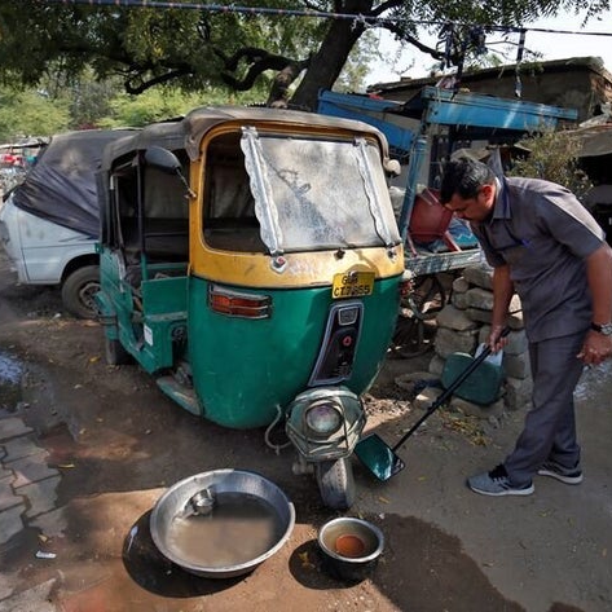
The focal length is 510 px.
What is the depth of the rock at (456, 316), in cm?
449.6
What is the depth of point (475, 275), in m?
4.328
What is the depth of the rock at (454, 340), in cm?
451.6
